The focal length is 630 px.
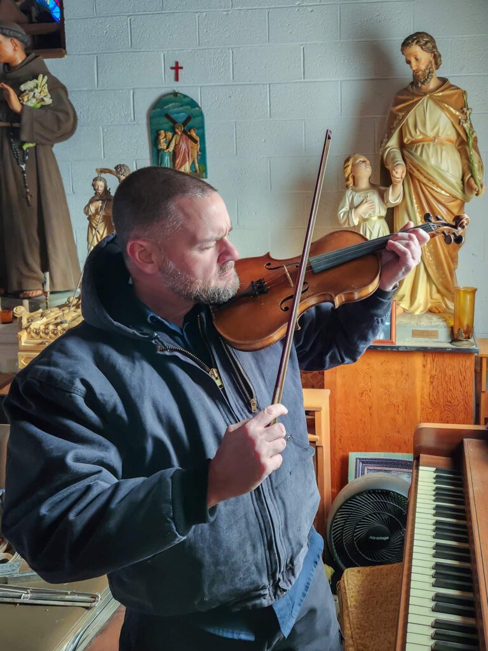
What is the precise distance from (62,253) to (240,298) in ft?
6.91

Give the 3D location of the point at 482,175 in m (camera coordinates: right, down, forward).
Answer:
(1.01, -0.63, 2.68)

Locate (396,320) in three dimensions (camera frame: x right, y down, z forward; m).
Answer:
(0.67, -0.02, 2.79)

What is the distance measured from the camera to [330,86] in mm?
2965

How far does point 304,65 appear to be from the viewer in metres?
2.98

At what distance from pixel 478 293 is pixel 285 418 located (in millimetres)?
2068

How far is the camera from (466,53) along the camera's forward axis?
2.83 m

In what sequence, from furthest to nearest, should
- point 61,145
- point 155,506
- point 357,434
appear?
point 61,145, point 357,434, point 155,506

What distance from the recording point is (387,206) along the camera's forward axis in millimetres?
2764

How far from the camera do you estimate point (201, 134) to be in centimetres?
311

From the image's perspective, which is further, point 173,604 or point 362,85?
point 362,85

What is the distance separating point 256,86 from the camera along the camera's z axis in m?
3.04

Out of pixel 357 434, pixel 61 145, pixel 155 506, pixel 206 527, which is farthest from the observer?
pixel 61 145

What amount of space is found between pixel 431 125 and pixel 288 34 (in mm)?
847

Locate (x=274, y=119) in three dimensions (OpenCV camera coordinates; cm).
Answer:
(14, -99, 304)

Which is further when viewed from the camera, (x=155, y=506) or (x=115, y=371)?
(x=115, y=371)

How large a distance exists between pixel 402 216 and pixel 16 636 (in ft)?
7.06

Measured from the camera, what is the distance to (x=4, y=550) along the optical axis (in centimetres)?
189

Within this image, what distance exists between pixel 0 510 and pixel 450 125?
7.38 feet

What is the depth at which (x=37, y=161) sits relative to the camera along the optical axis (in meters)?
3.14

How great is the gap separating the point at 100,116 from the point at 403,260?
239 cm

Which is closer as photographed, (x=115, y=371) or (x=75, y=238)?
(x=115, y=371)

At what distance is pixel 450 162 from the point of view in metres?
2.66
